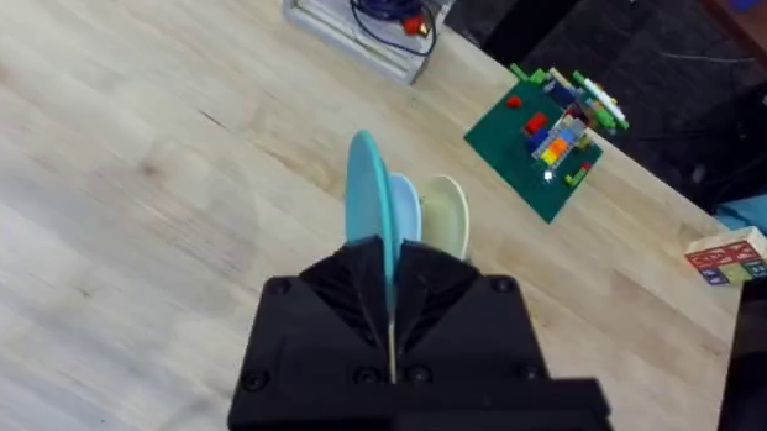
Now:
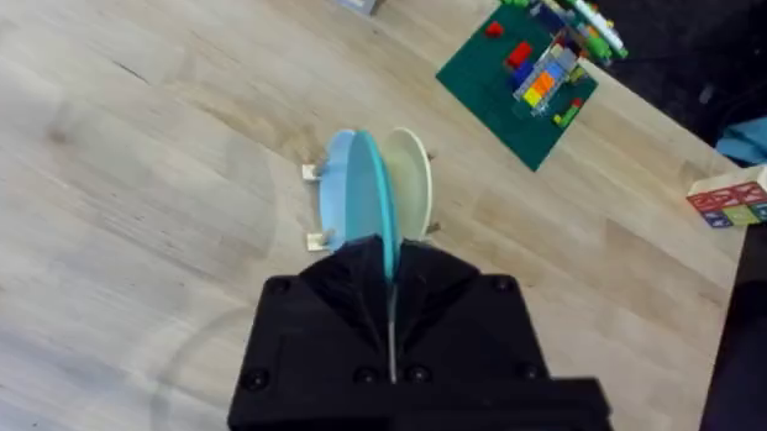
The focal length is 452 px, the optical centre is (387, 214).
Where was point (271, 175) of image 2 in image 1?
[322, 212]
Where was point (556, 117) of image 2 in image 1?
[567, 177]
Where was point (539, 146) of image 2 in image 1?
[552, 201]
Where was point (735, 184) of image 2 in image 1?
[728, 243]
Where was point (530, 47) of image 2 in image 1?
[544, 117]
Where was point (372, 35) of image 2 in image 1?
[411, 101]
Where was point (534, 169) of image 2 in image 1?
[548, 222]
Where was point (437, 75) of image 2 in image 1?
[465, 137]
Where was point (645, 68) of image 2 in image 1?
[640, 147]
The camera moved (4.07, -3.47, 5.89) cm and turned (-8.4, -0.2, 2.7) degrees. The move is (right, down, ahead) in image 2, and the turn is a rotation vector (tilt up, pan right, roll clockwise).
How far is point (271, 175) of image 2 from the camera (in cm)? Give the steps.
In image 1: (322, 212)
Lens distortion: small
Corrected for the turn = (322, 212) rotated by (8.4, 0.2, -2.7) degrees = (321, 148)
Shift in x = 321 - 271 = 50 px
Pixels from centre = 321 - 387 = -66 px
Depth = (focal length * move right - pixels from centre * move ahead) / shift = (452 * 4.07 - (-66) * 5.89) / 50 = (1839.64 - (-388.74)) / 50 = 2228.38 / 50 = 44.6 cm
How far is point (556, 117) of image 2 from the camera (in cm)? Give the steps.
In image 1: (567, 177)
Lens distortion: small
Corrected for the turn = (567, 177) rotated by (8.4, 0.2, -2.7) degrees = (570, 100)
Shift in y = 100 - 117 = -17 px
Pixels from centre = 100 - 214 = -114 px
Depth = (focal length * move down - pixels from centre * move ahead) / shift = (452 * (-3.47) - (-114) * 5.89) / (-17) = (-1568.44 - (-671.46)) / (-17) = -896.98 / (-17) = 52.8 cm
